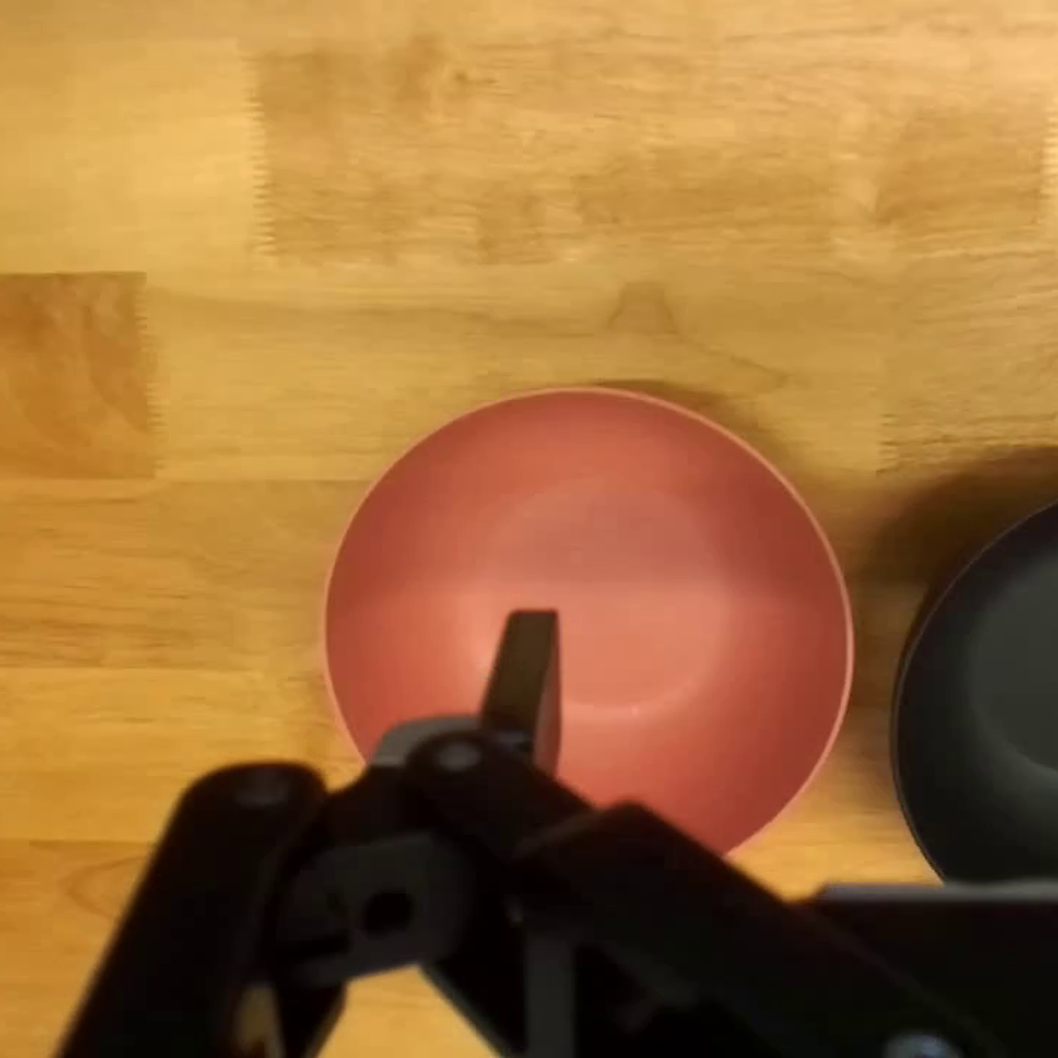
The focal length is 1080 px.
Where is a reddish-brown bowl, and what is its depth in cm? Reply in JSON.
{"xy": [578, 504], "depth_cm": 40.0}
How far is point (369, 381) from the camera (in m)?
0.394
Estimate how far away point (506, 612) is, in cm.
41.1
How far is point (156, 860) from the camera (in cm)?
9.8
